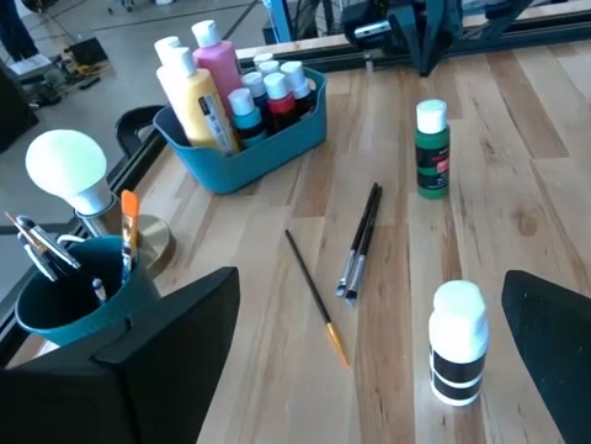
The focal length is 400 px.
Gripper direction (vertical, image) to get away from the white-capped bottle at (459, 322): up.
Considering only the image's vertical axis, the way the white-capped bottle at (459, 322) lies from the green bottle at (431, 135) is down.
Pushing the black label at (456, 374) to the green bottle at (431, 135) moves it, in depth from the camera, farther
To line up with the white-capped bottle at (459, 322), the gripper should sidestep right.
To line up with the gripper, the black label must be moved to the left in this image.
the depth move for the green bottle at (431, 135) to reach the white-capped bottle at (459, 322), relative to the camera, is closer
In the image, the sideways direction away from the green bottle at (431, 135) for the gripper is left.
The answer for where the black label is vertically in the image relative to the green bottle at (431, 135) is down.
